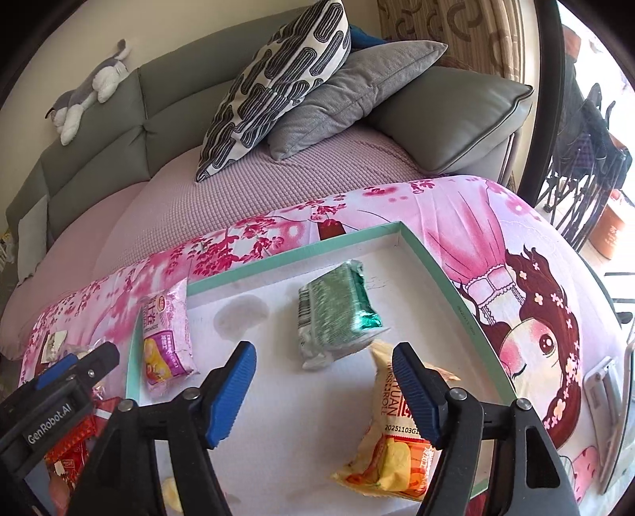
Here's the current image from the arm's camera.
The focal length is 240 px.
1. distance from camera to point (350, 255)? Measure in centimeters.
23.9 centimeters
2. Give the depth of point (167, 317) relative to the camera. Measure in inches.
7.1 inches
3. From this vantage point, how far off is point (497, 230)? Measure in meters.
0.234 meters
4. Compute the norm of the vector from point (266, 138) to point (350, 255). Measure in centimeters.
33.0 centimeters
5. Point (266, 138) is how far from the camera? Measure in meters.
0.408 meters
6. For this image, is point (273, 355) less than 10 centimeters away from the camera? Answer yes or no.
No
